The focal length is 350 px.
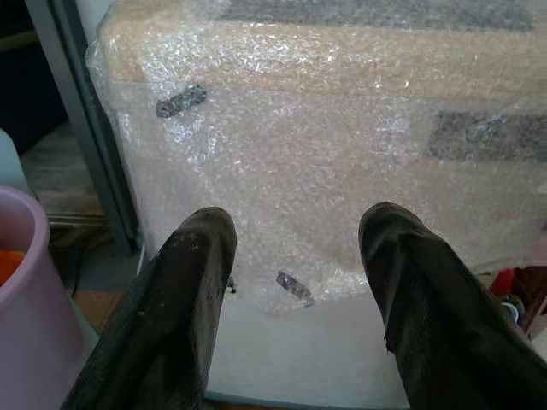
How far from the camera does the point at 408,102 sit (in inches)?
12.46

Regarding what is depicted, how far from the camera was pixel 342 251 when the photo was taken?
0.40 meters

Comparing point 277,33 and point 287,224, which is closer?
point 277,33

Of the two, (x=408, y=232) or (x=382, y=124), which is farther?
(x=382, y=124)

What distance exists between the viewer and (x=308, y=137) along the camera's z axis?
0.34 m

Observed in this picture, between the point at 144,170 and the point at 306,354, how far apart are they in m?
0.45

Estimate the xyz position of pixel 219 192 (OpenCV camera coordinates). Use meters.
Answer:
(-0.064, -0.014, 0.390)

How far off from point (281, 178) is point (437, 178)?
0.517 ft

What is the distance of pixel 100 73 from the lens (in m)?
0.37

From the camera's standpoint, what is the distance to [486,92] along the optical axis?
0.32 metres

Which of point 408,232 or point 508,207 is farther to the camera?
point 508,207

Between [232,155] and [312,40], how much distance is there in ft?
0.45

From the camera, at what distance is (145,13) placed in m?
0.34

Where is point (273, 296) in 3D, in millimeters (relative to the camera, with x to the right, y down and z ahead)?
(-5, 116, 444)

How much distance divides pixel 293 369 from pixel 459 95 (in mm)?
582

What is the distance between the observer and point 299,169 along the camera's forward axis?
354 millimetres

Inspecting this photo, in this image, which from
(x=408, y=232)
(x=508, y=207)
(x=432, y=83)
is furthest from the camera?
(x=508, y=207)

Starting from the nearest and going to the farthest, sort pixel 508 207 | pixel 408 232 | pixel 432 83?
pixel 408 232 < pixel 432 83 < pixel 508 207

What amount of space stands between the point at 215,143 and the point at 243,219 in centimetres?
8.8

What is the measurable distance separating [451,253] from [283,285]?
37.0cm

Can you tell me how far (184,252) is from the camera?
2.82 inches

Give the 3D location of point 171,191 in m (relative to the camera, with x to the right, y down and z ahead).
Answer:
(-0.123, -0.016, 0.406)

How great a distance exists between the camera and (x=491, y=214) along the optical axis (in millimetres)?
379
